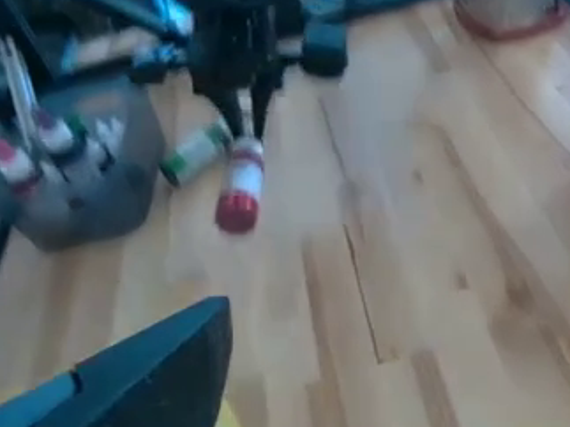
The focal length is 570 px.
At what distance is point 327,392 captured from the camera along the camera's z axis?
0.42 metres

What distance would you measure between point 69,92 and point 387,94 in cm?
37.6

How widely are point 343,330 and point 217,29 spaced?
253 mm

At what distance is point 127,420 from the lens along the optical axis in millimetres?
72

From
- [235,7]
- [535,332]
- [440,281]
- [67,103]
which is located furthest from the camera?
[67,103]

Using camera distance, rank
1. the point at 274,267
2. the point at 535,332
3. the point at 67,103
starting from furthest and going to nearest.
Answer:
the point at 67,103, the point at 274,267, the point at 535,332

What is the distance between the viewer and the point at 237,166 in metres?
0.53

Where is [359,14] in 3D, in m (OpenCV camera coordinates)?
(0.110, -0.289, 0.838)

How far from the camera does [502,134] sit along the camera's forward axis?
0.57 m

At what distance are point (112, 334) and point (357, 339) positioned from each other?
0.22 meters

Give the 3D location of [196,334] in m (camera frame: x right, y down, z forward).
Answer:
(-0.013, 0.019, 0.091)

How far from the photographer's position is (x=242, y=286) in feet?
1.73

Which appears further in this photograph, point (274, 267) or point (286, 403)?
point (274, 267)

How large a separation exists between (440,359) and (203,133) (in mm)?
381

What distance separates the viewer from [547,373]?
378mm

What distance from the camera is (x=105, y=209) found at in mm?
596

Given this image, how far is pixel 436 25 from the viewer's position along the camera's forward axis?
76.7 cm

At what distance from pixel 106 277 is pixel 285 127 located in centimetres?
25.9

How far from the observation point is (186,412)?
0.09 metres

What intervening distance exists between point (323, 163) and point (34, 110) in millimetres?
325

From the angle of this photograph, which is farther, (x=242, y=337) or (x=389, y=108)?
(x=389, y=108)

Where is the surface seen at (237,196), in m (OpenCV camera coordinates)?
(-0.039, -0.014, 0.506)
